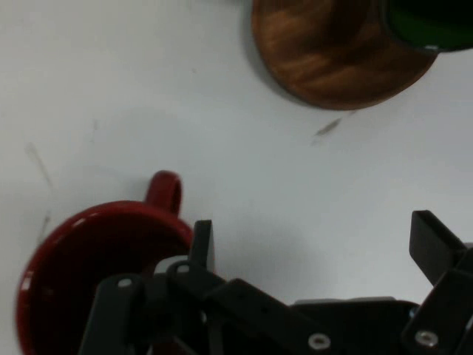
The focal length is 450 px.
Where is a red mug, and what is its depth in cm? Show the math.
Pixel: (81, 274)
Endpoints: (17, 335), (181, 185)
Span in the image = √((181 − 17)² + (335 − 185)²) = 222 px
True span ≈ 12.5 cm
Depth = focal length × true span / span in the image = 450 × 12.5 / 222 = 25.3 cm
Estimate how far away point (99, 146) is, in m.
0.334
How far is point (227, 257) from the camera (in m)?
0.313
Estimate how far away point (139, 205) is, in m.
0.237
